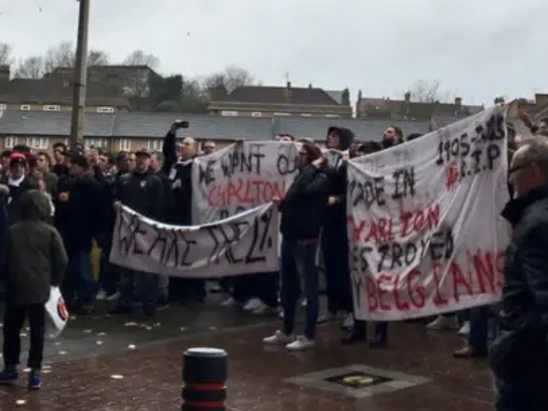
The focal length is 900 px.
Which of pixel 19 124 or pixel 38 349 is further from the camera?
pixel 19 124

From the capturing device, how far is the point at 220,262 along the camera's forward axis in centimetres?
1119

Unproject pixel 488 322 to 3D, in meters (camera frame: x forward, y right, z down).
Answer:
(9.02, 2.15, 1.18)

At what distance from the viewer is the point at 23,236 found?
761 cm

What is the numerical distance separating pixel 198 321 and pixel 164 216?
5.42ft

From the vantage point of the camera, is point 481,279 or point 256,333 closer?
point 481,279

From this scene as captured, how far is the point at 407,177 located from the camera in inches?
346

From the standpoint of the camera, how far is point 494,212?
777cm

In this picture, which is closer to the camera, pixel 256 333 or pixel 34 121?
pixel 256 333

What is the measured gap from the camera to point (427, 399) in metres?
7.40

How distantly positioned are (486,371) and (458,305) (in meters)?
0.92

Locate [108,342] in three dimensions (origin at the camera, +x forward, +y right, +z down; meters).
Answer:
(9.85, -1.82, 1.51)

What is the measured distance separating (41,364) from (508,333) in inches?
202

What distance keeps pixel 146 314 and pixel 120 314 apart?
15.2 inches

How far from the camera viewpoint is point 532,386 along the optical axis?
379cm

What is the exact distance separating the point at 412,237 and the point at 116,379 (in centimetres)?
306

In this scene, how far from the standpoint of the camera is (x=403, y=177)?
348 inches

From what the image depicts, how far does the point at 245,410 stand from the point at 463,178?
2868 mm

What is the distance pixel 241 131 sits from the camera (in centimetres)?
6994

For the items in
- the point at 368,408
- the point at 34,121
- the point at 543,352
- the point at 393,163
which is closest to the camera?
the point at 543,352

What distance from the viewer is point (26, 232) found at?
7624 mm

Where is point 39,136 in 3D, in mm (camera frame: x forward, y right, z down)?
(77963, -20398, -5978)

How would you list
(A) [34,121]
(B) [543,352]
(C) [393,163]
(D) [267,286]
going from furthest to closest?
(A) [34,121], (D) [267,286], (C) [393,163], (B) [543,352]
